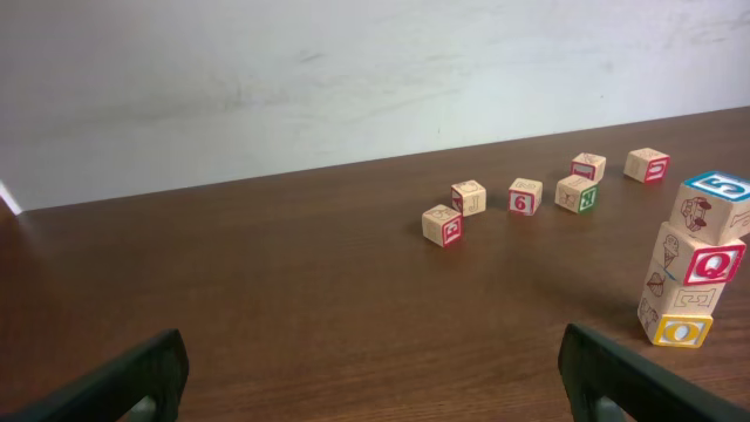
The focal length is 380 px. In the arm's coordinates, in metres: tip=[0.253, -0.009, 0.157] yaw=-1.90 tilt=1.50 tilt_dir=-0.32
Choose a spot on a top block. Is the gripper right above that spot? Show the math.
Top block: pixel (713, 205)
Going straight down, the gripper lands: below the image
Gap right in the image ≈ 0.192 m
Gap up in the image ≈ 0.126 m
Image right, in the arm's axes = (cos(yaw), sin(yaw)) = (cos(-1.90), sin(-1.90)) = (-0.323, -0.946)
Image up, in the arm's axes = (-sin(yaw), cos(yaw)) = (0.946, -0.323)
Move = gap right × image right + gap up × image up = 0.192 × (-0.323, -0.946) + 0.126 × (0.946, -0.323) = (0.057, -0.222) m
Goal = tip + move = (0.253, -0.009) + (0.057, -0.222) = (0.310, -0.231) m
Length of the move = √(0.057² + (-0.222)²) = 0.229 m
Lined up (within 0.02 m)? 0.229 ≥ 0.02, so no
